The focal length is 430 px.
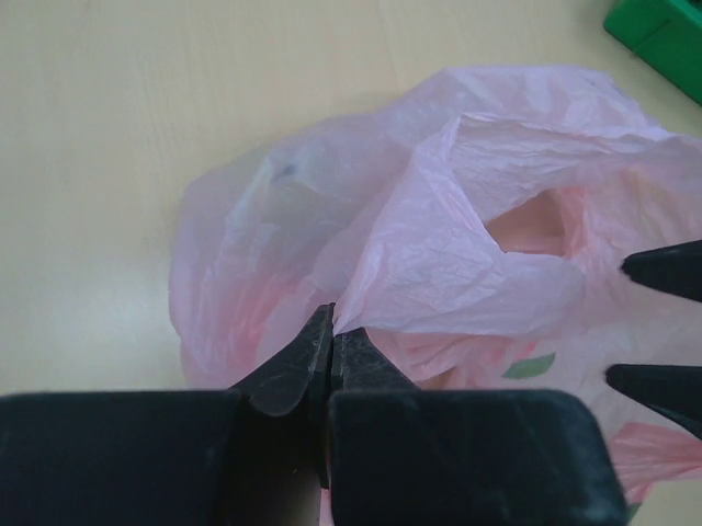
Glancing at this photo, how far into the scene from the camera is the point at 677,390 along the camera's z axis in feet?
0.498

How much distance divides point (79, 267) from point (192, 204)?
0.267 feet

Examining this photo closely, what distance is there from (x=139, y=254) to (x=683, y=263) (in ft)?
0.983

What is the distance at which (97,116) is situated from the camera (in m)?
0.289

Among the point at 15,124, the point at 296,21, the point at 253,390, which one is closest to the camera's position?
the point at 253,390

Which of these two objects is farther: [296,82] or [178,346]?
[296,82]

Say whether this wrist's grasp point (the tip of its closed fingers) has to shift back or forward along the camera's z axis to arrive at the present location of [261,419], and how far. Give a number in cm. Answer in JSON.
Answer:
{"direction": "back", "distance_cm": 10.8}

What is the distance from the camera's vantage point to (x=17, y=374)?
0.258 meters

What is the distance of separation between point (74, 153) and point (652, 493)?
502 mm

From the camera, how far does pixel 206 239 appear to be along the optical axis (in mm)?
280

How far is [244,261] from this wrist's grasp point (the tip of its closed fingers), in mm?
143

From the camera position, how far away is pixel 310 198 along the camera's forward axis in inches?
11.18

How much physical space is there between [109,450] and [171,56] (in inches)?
13.43

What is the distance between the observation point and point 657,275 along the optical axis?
0.622 ft

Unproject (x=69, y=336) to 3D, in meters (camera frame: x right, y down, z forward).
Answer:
(-0.179, 0.043, 0.267)

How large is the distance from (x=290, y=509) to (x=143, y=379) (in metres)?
0.247

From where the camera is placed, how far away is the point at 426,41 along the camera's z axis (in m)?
0.355

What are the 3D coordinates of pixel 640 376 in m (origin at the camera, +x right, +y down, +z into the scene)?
(0.108, 0.041, 0.161)

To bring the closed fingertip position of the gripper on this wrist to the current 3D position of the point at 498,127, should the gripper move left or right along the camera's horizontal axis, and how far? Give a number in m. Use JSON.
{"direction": "right", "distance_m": 0.081}

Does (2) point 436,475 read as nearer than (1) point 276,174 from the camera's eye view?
Yes

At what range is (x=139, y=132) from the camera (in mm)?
294

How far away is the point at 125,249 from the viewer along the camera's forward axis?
28.1 centimetres

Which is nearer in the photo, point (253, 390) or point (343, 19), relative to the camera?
point (253, 390)

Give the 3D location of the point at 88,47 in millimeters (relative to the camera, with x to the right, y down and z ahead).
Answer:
(-184, -154, 294)

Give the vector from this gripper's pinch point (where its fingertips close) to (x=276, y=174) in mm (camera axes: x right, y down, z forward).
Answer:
(-46, -80, 140)

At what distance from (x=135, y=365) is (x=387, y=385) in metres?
0.245

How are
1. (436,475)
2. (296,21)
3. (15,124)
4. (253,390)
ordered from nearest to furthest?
(436,475), (253,390), (15,124), (296,21)
